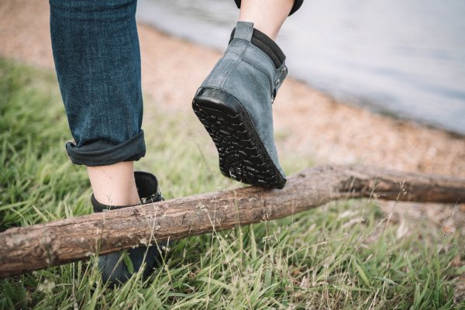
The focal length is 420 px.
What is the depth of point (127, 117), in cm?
56.0
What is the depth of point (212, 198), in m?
0.652
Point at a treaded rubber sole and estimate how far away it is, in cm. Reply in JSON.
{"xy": [235, 139], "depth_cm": 56.8}
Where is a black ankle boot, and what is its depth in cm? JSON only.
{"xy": [137, 254], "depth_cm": 62.0}
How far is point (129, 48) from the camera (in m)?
0.554
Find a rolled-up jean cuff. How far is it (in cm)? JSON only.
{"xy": [107, 152], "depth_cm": 55.2}
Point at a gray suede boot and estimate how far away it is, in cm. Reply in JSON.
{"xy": [245, 107], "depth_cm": 54.6}
